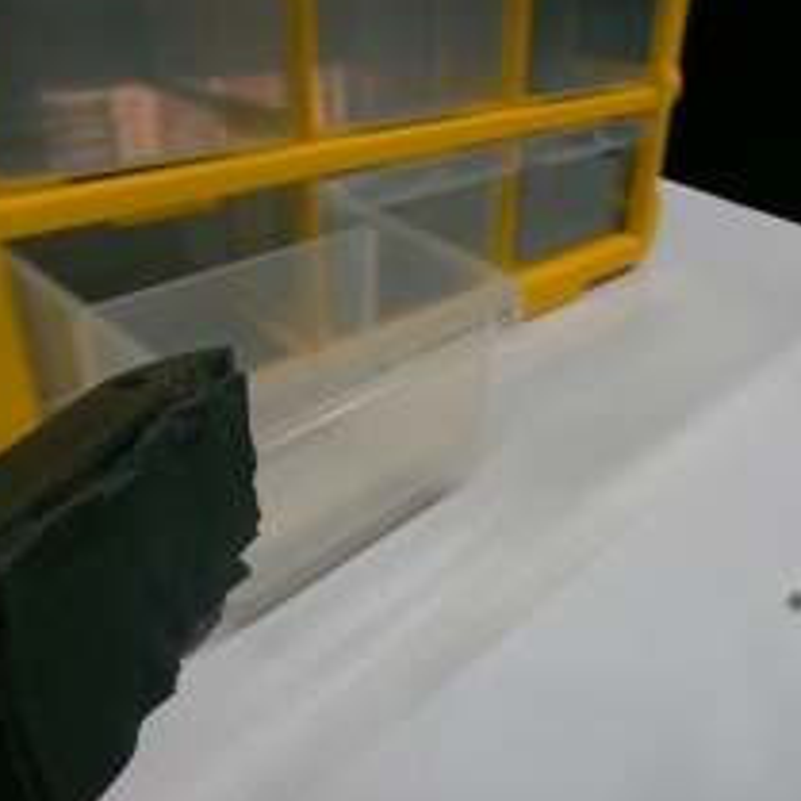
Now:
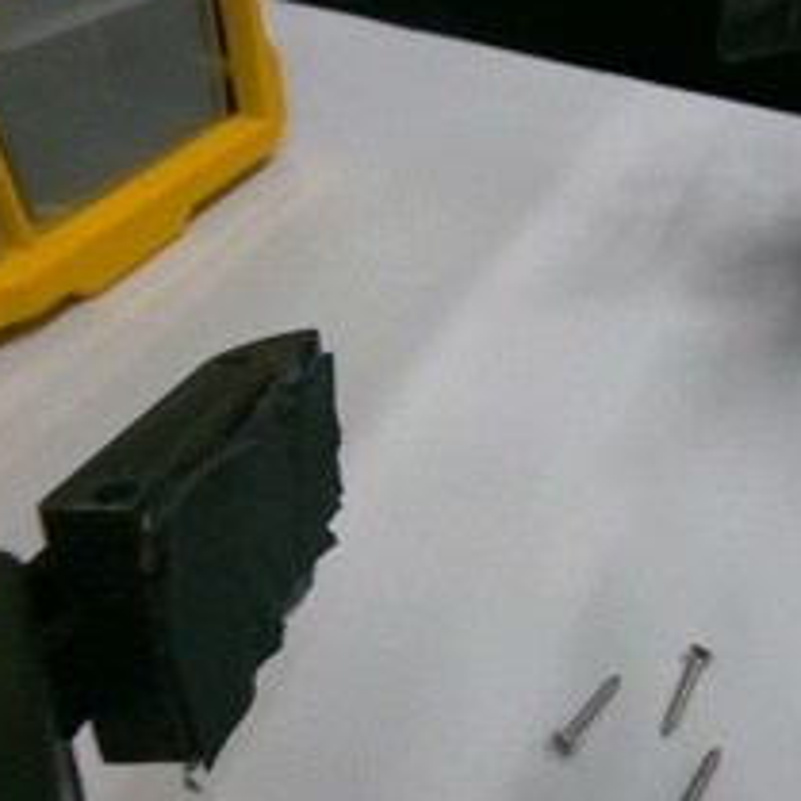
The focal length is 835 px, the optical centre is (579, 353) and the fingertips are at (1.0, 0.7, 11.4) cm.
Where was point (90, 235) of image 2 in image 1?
[532, 282]
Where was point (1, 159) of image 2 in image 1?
[512, 223]
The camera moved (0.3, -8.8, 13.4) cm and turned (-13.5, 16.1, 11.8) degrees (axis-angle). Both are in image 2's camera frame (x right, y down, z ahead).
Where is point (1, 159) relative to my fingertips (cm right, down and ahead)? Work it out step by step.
Match in image 1: (512, 223)
Lens distortion: small
Corrected for the turn = (512, 223) rotated by (13.5, -16.1, -11.8) degrees = (198, 38)
Shift in x = 198 - 1 = 197 px
Pixels from centre = 198 - 579 = -381 px
Depth = (focal length * move right - pixels from centre * move ahead) / shift = (835 * 0.3 - (-381) * 13.4) / 197 = (250.5 - (-5105.4)) / 197 = 5355.9 / 197 = 27.2 cm
Right of the camera ≈ -19.0 cm
Down from the camera ≈ -6.4 cm
Offset = (right, down, depth) - fingertips = (-19.0, -6.4, 27.2) - (1.0, 0.7, 11.4) = (-20.0, -7.1, 15.8) cm
Would closing now pinch that exact spot? no
